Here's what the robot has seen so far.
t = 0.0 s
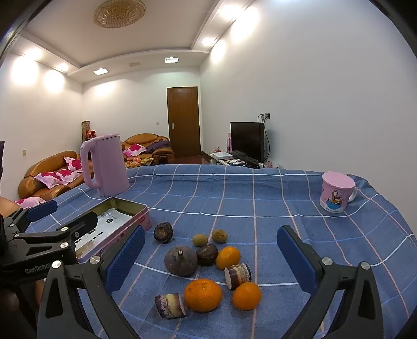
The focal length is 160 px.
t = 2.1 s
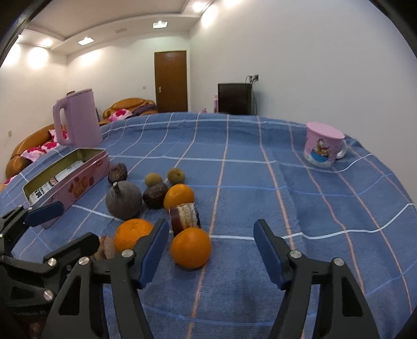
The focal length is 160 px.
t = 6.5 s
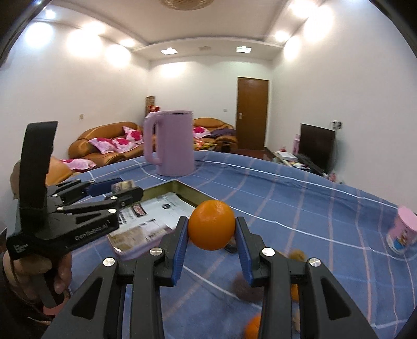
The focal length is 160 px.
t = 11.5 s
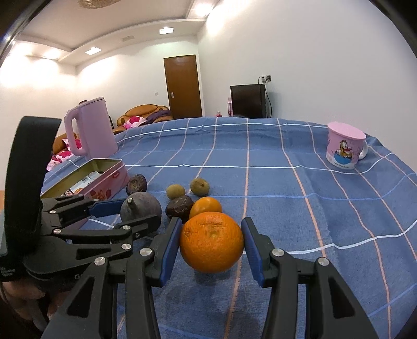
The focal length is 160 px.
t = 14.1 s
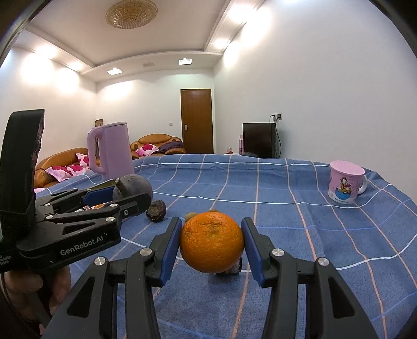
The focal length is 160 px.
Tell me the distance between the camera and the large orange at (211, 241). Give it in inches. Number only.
3.7
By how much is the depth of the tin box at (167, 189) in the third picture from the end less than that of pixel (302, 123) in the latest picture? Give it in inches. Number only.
34.0
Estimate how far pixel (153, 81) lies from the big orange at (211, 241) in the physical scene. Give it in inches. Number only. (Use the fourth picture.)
179.4
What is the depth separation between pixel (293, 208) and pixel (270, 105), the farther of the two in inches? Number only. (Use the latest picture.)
55.6
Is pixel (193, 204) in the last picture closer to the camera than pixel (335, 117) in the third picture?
yes
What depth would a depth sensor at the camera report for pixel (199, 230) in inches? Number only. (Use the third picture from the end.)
4.2
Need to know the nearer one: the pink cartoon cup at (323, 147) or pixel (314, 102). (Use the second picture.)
pink cartoon cup at (323, 147)
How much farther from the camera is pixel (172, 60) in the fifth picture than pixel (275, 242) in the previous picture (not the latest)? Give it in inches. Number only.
120.7
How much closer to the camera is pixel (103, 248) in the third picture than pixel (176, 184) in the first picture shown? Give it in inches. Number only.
12.5
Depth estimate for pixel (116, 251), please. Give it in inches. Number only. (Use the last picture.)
7.6
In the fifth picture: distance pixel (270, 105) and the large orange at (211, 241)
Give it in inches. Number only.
78.5
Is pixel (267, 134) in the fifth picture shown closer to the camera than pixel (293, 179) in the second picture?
no
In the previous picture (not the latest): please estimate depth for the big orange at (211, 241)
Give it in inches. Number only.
3.7
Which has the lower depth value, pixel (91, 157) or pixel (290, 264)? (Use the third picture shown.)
pixel (290, 264)
